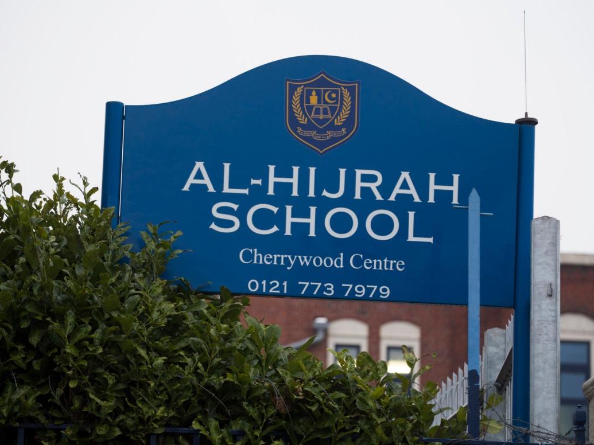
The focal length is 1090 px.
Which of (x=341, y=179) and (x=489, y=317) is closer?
(x=341, y=179)

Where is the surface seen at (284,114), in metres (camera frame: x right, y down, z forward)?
(-0.07, -0.61, 6.17)

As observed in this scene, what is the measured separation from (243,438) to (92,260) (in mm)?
1055

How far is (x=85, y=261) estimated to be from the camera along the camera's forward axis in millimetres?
4963

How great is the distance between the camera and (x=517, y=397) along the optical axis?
18.9 ft

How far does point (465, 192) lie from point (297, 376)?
1.74 m

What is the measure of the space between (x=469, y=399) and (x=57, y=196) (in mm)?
2239

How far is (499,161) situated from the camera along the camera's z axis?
241 inches

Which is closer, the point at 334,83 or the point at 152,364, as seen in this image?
the point at 152,364

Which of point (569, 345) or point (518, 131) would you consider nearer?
point (518, 131)

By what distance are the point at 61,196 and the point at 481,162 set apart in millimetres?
2322

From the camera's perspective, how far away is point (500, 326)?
2571 centimetres

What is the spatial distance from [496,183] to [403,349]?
4.96ft

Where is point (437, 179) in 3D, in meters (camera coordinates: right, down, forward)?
(0.78, -0.24, 6.09)

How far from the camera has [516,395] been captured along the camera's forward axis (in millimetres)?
5761

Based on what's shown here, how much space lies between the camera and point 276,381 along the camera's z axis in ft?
16.0

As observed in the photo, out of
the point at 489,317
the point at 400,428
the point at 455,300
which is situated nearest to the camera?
the point at 400,428

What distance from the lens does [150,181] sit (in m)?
6.07

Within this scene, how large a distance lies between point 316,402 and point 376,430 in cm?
29

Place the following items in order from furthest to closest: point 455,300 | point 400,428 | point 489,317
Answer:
point 489,317, point 455,300, point 400,428

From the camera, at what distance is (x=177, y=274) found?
233 inches

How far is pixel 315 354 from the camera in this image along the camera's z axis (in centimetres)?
2804

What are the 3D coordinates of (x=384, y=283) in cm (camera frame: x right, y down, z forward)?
(48, 33, 597)
